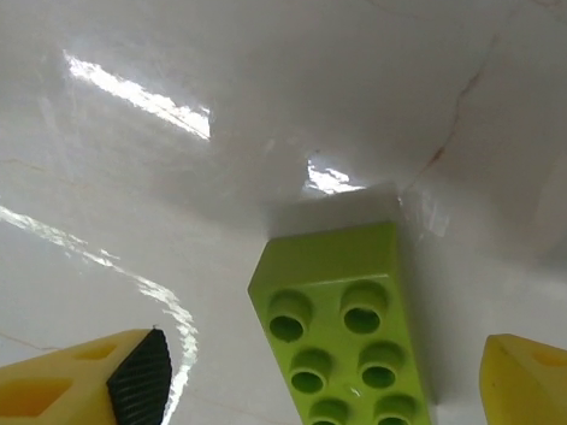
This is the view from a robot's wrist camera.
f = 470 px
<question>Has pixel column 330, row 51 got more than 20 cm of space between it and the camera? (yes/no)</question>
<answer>No.</answer>
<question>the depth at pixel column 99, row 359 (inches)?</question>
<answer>About 3.2 in.</answer>
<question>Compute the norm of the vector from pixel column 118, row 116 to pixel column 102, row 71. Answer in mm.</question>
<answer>About 10 mm.</answer>
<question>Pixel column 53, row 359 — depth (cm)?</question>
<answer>About 8.1 cm.</answer>
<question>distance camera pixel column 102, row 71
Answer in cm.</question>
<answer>About 10.5 cm.</answer>
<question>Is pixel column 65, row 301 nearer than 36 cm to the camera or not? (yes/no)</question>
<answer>Yes.</answer>
